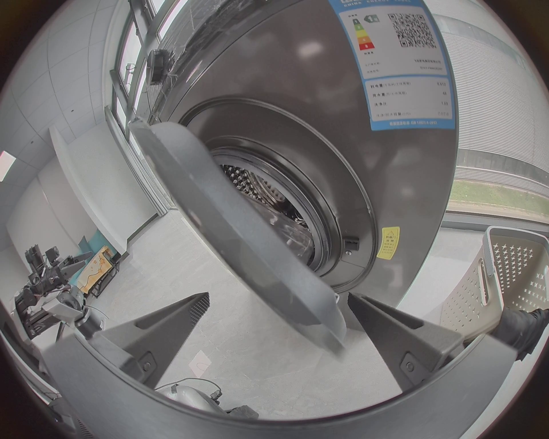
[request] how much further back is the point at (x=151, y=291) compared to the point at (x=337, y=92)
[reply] Roughly 35.2 inches.
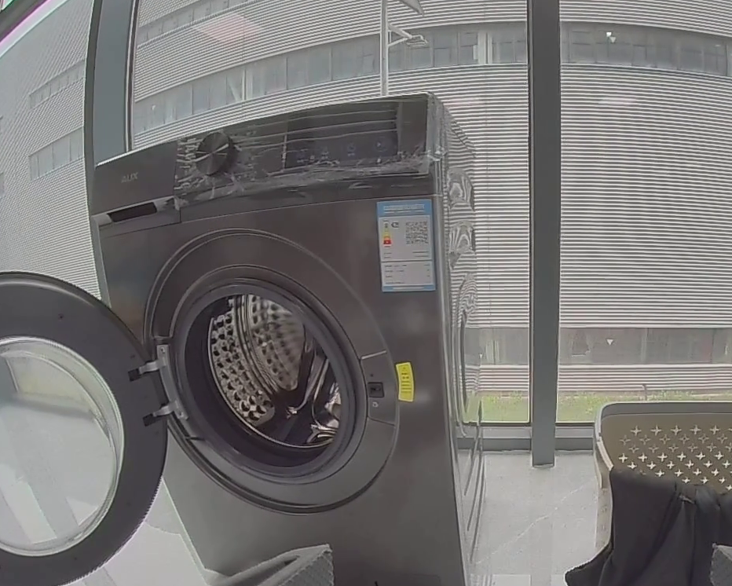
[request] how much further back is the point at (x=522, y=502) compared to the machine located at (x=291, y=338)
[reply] Roughly 6.2 inches.
